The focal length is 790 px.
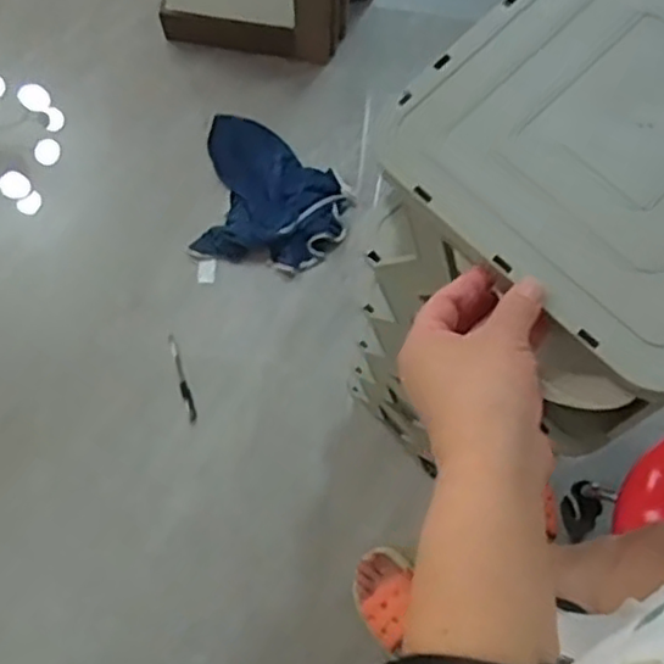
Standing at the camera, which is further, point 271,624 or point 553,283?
point 271,624

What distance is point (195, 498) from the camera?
1.24 m

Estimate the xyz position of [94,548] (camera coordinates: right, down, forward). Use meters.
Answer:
(-0.365, 0.333, 1.212)

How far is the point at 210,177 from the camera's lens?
135.6 centimetres

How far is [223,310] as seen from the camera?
4.294 feet

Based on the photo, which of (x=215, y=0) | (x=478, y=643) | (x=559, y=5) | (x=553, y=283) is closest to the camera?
(x=478, y=643)

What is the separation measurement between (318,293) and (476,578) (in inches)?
41.39

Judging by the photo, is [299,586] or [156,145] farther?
[156,145]

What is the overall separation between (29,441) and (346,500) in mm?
511

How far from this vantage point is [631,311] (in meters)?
0.42

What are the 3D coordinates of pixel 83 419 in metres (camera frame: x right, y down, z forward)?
(-0.395, 0.140, 1.255)

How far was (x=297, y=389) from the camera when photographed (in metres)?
1.31

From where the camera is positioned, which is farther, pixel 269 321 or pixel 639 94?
pixel 269 321

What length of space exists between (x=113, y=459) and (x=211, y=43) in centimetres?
75.5

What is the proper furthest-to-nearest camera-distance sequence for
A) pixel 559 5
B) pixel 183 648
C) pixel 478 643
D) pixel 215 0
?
pixel 215 0 > pixel 183 648 > pixel 559 5 > pixel 478 643

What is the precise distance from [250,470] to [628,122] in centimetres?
92.8

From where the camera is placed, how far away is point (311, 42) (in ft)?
4.57

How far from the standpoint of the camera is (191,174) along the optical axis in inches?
53.47

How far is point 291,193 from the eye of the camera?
4.435 feet

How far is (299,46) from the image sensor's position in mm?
1393

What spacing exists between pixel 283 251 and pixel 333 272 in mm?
98

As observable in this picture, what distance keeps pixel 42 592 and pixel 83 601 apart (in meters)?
0.06

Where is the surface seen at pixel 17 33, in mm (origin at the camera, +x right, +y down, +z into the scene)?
(-620, -589, 1556)
